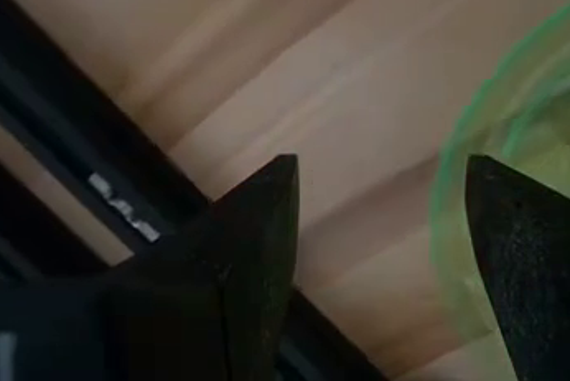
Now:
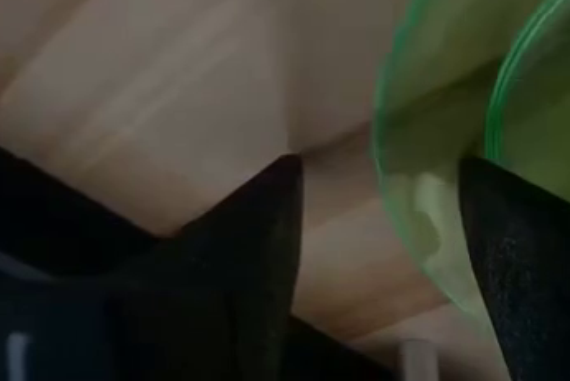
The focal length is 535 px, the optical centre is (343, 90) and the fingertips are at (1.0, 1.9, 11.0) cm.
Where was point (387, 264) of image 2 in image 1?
[434, 290]
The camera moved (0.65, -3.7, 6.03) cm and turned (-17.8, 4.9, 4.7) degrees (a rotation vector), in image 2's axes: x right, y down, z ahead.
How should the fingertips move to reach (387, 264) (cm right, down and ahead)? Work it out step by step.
Match in image 1: (434, 290)
Lens distortion: small
Corrected for the turn = (434, 290) rotated by (17.8, -4.9, -4.7) degrees = (391, 109)
Shift in y = 109 - 264 = -155 px
Pixels from centre = 109 - 90 = 19 px
Depth = (focal length × move down - pixels from centre × move ahead) / shift = (535 × (-3.7) - 19 × 6.03) / (-155) = (-1979.5 - 114.57) / (-155) = -2094.07 / (-155) = 13.5 cm
Right of the camera = (x - centre x) × depth / focal length = (387 - 343) × 13.5 / 535 = 1.1 cm
Down from the camera = (y - centre y) × depth / focal length = (264 - 90) × 13.5 / 535 = 4.4 cm
From the fingertips = (right, down, depth) - fingertips = (1.1, 4.4, 13.5) - (1.0, 1.9, 11.0) = (0.1, 2.5, 2.5) cm
Between the fingers? no
